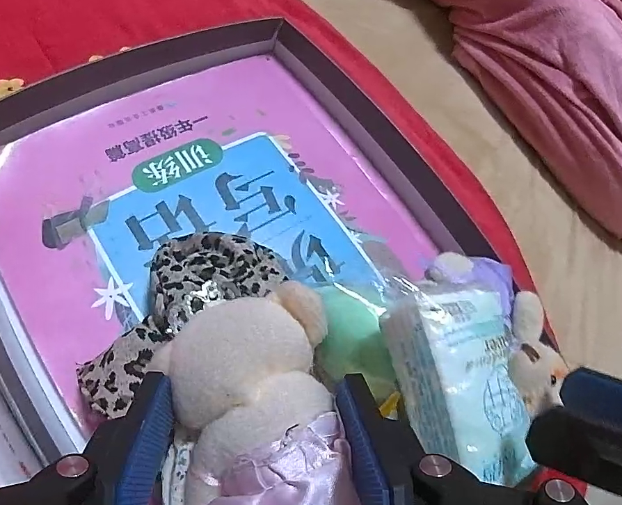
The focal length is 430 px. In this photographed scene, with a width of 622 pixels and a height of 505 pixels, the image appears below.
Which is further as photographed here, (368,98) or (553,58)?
(553,58)

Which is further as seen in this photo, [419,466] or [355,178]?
[355,178]

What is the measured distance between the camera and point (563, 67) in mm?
304

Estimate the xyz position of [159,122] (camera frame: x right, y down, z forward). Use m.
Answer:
(-0.082, -0.072, 0.218)

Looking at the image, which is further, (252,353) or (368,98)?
(368,98)

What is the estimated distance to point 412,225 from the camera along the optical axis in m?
0.249

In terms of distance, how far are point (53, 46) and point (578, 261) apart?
0.435 metres

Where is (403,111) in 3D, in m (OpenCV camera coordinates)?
(0.067, -0.100, 0.291)

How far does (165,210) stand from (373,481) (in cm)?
16.1

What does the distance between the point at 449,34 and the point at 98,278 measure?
0.417 meters

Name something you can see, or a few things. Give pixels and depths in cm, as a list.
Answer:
- rumpled pink quilt [565,5]: 28.8 cm

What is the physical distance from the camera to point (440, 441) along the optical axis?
0.124 meters

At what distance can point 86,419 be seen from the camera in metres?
0.148

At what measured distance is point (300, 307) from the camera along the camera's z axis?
5.05 inches

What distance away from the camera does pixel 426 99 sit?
1.083ft

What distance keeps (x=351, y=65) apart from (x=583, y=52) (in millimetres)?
217

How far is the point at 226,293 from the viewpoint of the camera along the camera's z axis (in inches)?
6.23

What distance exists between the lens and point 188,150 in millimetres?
218
